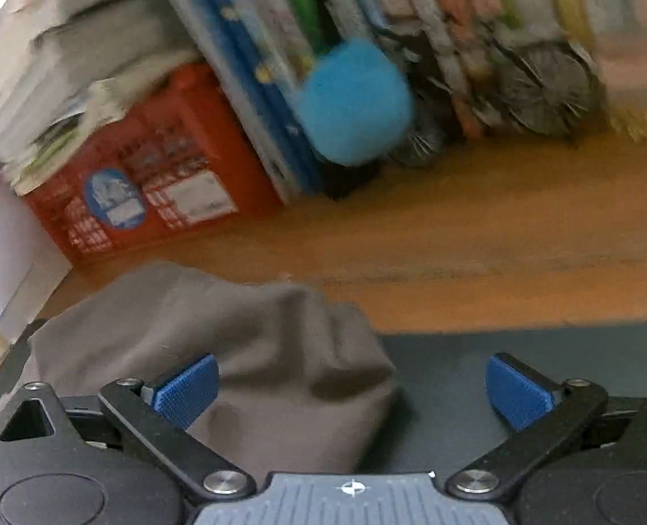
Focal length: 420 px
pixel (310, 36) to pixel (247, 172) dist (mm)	120
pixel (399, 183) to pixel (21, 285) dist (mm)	497
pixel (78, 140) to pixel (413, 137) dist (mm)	238
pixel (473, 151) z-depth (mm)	280
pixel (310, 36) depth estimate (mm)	265
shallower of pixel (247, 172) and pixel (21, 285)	pixel (247, 172)
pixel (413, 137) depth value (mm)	287
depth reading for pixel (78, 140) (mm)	258
